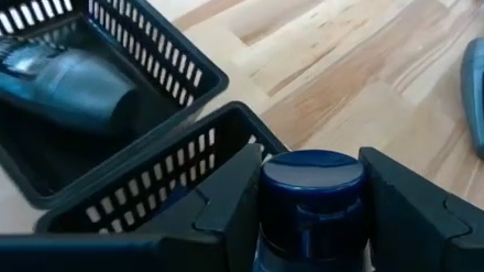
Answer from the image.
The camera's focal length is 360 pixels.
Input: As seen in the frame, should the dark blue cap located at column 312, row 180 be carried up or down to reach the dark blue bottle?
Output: down
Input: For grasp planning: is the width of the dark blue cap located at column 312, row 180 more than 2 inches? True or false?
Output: false
